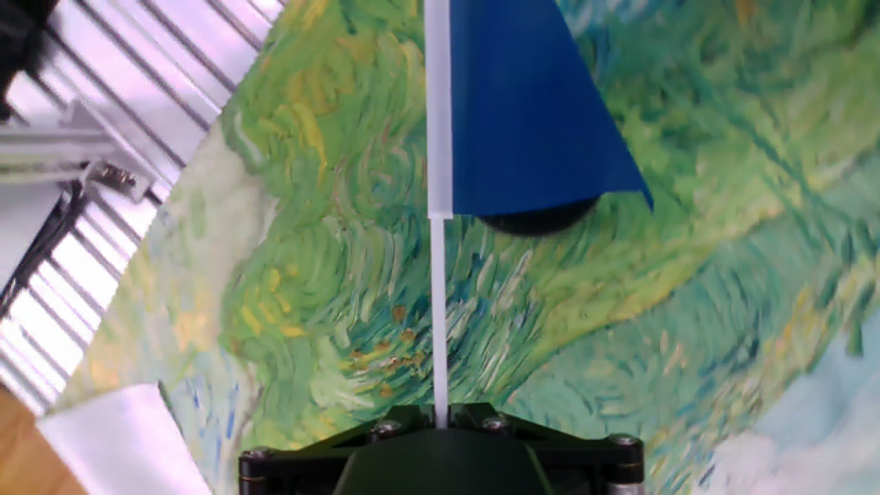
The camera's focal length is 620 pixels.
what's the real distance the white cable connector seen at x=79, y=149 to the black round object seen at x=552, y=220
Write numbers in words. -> Thirty-seven centimetres
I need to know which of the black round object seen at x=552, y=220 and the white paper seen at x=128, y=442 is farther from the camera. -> The white paper
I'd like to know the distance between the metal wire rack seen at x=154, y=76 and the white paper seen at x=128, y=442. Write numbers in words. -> Thirty-three centimetres
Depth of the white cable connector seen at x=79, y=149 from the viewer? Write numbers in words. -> Forty-eight centimetres
